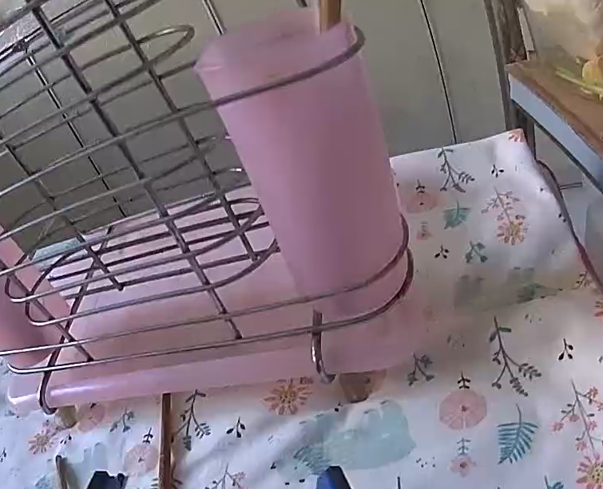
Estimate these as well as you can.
Work out how far the surface at (508,166) is from the camera's viewpoint. 0.332 m
In this picture, how far from the camera is the surface at (343,411)? 0.235 m
How far from the camera would you say the surface at (313,121) is? 0.163 m
So how far away from us is the surface at (370,379) in this picture? 0.248 m
